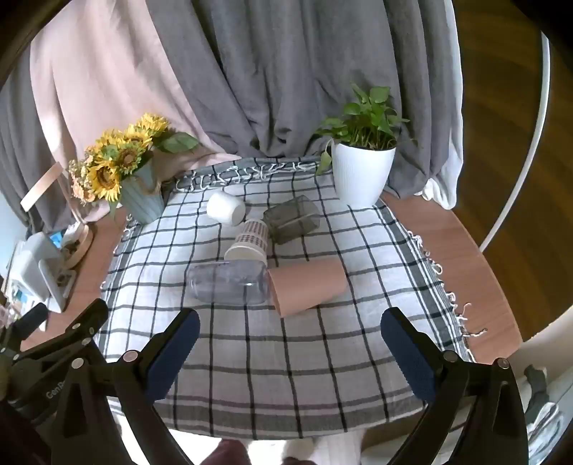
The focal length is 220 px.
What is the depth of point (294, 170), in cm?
58.5
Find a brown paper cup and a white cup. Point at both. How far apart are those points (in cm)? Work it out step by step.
Brown paper cup: pixel (308, 288), depth ≈ 29.7 cm
White cup: pixel (226, 207), depth ≈ 43.6 cm
Difference in the image plane ≈ 20.7 cm
Depth difference = 43.6 - 29.7 = 13.9 cm
Straight-line distance = sqrt(difference in the image plane^2 + depth difference^2) = sqrt(20.7^2 + 13.9^2) = 24.9 cm
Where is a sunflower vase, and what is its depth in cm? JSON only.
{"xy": [141, 199], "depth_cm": 45.1}
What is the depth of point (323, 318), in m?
0.322
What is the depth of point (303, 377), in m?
0.265
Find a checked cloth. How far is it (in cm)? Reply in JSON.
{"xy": [251, 358], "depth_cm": 28.8}
